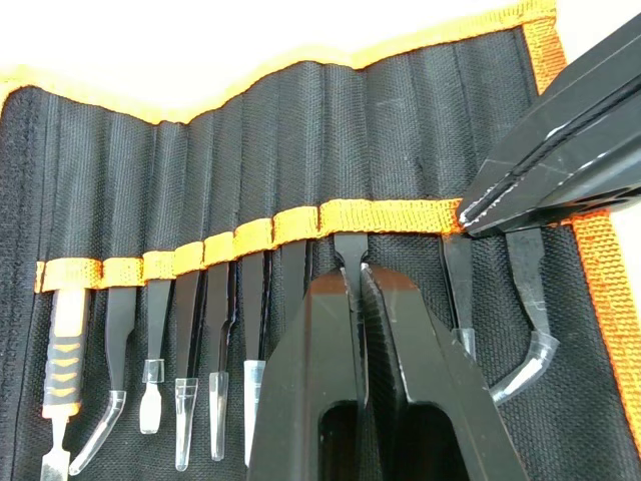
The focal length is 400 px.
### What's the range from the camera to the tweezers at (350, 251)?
104 mm

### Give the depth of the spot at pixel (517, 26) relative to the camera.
120 mm

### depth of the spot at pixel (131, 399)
124 mm

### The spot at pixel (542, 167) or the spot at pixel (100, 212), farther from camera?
The spot at pixel (100, 212)

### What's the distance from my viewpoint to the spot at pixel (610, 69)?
86 mm

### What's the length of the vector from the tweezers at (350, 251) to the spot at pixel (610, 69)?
72 mm

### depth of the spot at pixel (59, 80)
142 mm

